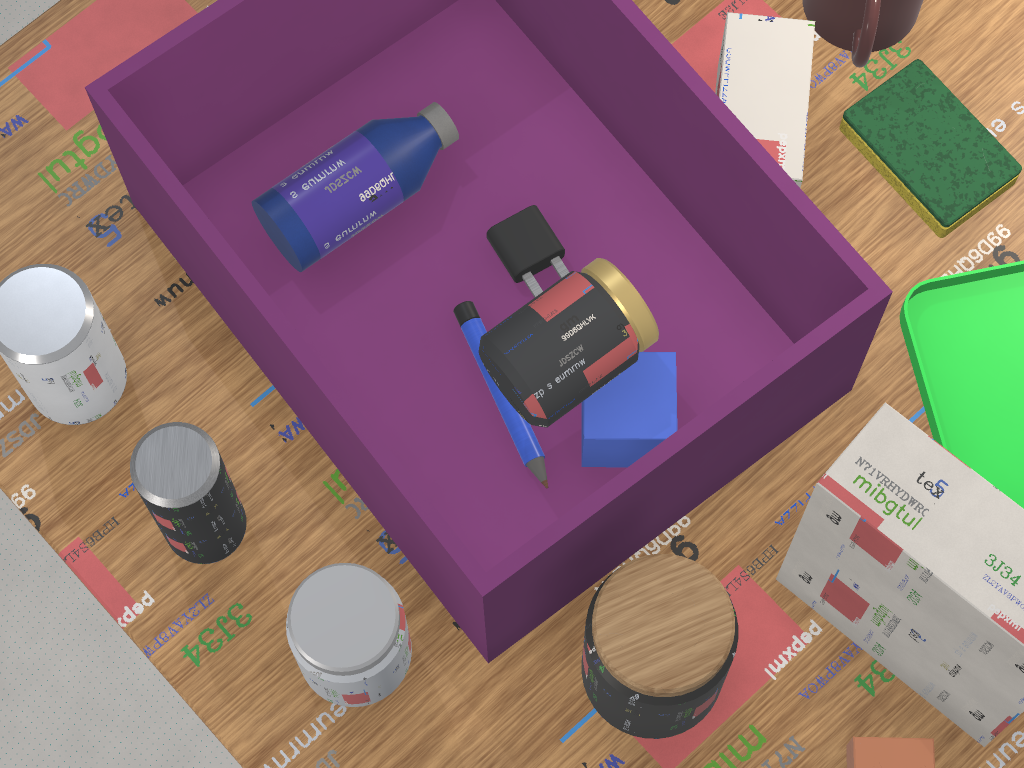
depth reading for the point at x=227, y=305: 1.36 m
measured depth of the can at pixel x=188, y=492: 1.25 m
sensor-to-point at x=737, y=449 distance: 1.32 m
